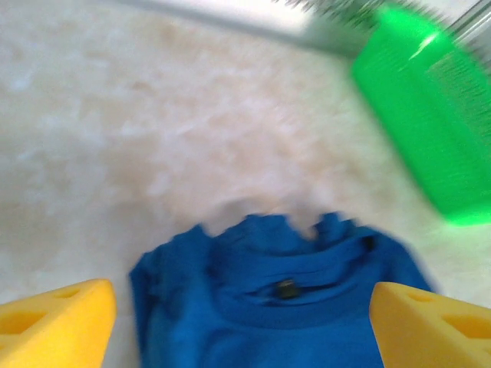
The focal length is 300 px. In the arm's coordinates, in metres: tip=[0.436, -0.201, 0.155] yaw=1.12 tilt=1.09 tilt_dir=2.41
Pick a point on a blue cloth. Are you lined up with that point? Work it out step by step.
Blue cloth: pixel (212, 310)
Going straight down, the gripper lands at: (157, 329)
Error right in the image ≈ 0.031 m
Error up in the image ≈ 0.014 m
Image right, in the arm's axes = (cos(yaw), sin(yaw)) = (cos(1.12), sin(1.12)) = (0.436, 0.900)
Image up, in the arm's axes = (-sin(yaw), cos(yaw)) = (-0.900, 0.436)
Move = error right · image right + error up · image up = 0.031 · (0.436, 0.900) + 0.014 · (-0.900, 0.436) = (0.001, 0.034) m
Goal = tip + move = (0.436, -0.201) + (0.001, 0.034) = (0.437, -0.167) m
Length of the move = √(0.001² + 0.034²) = 0.034 m
Lined up (within 0.02 m)? 0.034 ≥ 0.02, so no
